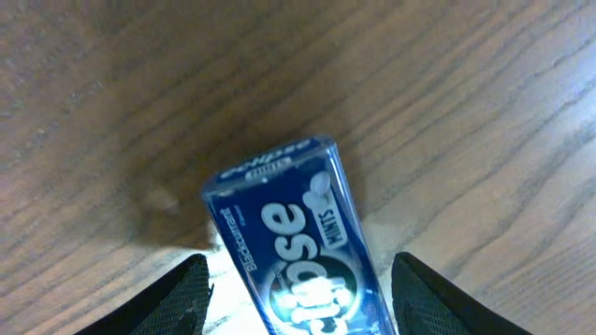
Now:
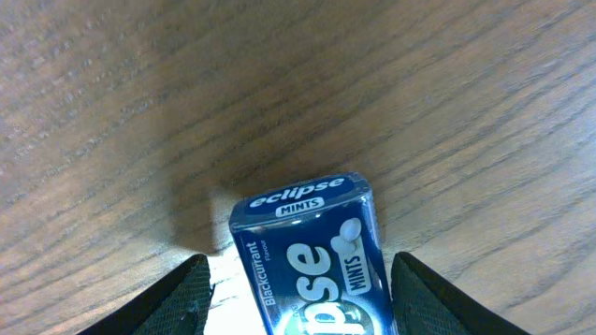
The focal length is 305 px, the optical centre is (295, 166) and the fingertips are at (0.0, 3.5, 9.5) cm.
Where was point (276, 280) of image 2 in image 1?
[254, 244]
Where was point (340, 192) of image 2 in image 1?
[306, 149]
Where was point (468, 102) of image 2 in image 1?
[414, 57]
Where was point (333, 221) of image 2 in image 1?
[302, 177]
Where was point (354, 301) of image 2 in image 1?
[333, 255]
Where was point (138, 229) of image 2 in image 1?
[104, 219]
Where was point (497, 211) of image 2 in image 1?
[454, 160]
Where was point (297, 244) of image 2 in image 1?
[270, 204]
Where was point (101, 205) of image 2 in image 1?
[61, 198]
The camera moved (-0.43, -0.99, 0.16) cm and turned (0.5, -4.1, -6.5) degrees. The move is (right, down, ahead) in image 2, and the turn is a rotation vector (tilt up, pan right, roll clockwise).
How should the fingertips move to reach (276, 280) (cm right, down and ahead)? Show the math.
Same point in image 1: (254, 244)
Lens distortion: small
Without the rotation = (254, 244) rotated by (-0.5, 4.1, 6.5) degrees = (267, 242)
Disparity in y = 242 - 280 = -38 px
Pixels from centre = 242 - 166 = 76 px
Depth = (focal length * move down - pixels from centre * move ahead) / disparity = (305 * (-0.99) - 76 * 0.16) / (-38) = (-301.95 - 12.16) / (-38) = -314.11 / (-38) = 8.3 cm
Right of the camera = (x - centre x) * depth / focal length = (276 - 295) * 8.3 / 305 = -0.5 cm
Down from the camera = (y - centre y) * depth / focal length = (280 - 166) * 8.3 / 305 = 3.1 cm
From the fingertips = (right, down, depth) - fingertips = (-0.5, 3.1, 8.3) - (0.0, 3.5, 9.5) = (-0.5, -0.4, -1.2) cm
Is that point where the fingertips would close? yes
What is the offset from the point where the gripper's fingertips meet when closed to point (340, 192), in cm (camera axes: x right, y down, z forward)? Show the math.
Same point in image 1: (306, 149)
Lens distortion: small
Without the rotation = (306, 149) rotated by (-0.5, 4.1, 6.5) degrees = (330, 154)
Disparity in y = 154 - 192 = -38 px
Pixels from centre = 154 - 166 = -12 px
Depth = (focal length * move down - pixels from centre * move ahead) / disparity = (305 * (-0.99) - (-12) * 0.16) / (-38) = (-301.95 - (-1.92)) / (-38) = -300.03 / (-38) = 7.9 cm
Right of the camera = (x - centre x) * depth / focal length = (340 - 295) * 7.9 / 305 = 1.2 cm
Down from the camera = (y - centre y) * depth / focal length = (192 - 166) * 7.9 / 305 = 0.7 cm
From the fingertips = (right, down, depth) - fingertips = (1.2, 0.7, 7.9) - (0.0, 3.5, 9.5) = (1.2, -2.8, -1.6) cm
Is that point where the fingertips would close? no
